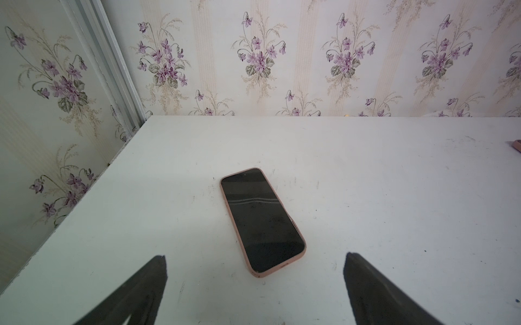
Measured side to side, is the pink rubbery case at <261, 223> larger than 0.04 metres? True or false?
true
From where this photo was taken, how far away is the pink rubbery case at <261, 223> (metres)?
0.241 metres
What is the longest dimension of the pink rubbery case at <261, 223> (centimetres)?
14.7 centimetres
